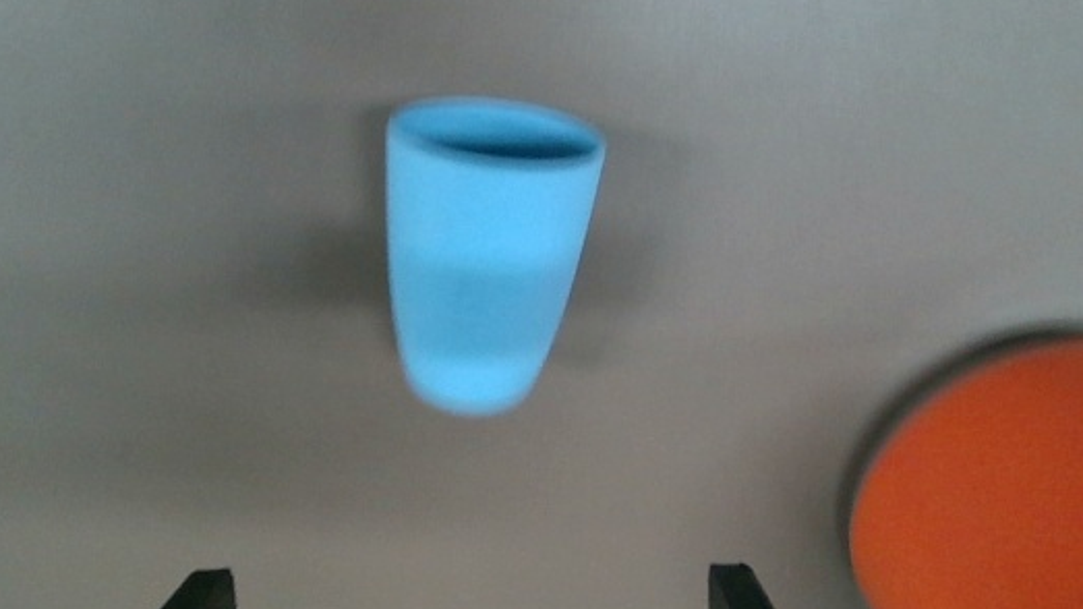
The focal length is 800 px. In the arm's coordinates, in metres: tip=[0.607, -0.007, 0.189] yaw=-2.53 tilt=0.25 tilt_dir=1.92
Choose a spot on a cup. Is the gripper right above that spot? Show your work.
Cup: pixel (481, 253)
Going straight down, the gripper lands at: (515, 327)
Offset right in the picture ≈ -0.011 m
Offset up in the picture ≈ 0.030 m
Picture right, in the arm's axes = (cos(yaw), sin(yaw)) = (cos(-2.53), sin(-2.53)) = (-0.819, -0.574)
Picture up, in the arm's axes = (-sin(yaw), cos(yaw)) = (0.574, -0.819)
Move = offset right * picture right + offset up * picture up = -0.011 * (-0.819, -0.574) + 0.030 * (0.574, -0.819) = (0.026, -0.018) m
Target = tip + move = (0.607, -0.007) + (0.026, -0.018) = (0.633, -0.025) m
Length of the move = sqrt(0.026^2 + (-0.018)^2) = 0.032 m
Lined up (within 0.02 m)? 0.032 >= 0.02, so no
